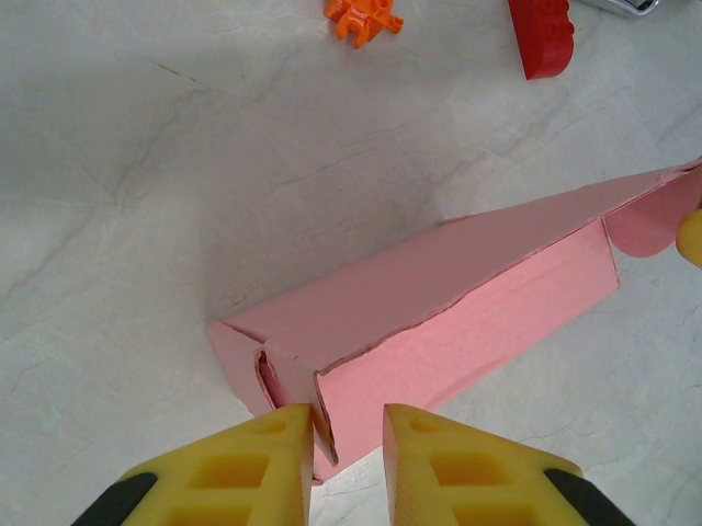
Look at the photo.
On which side, left or right, of the fingers is the paper box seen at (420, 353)?
1. right
2. left
Answer: 1.
The orange toy seen at (362, 16) — how far ahead of the fingertips along the approach axis?
1. 0.198 meters
2. 0.396 meters
3. 0.099 meters
4. 0.049 meters
Answer: 1.
hand lined up w/ the orange toy seen at (362, 16) to within 0.04 meters?
1. Yes
2. No
Answer: 2.
gripper pushed 0.06 meters where it points... still short of the paper box?
1. No
2. Yes
Answer: 1.
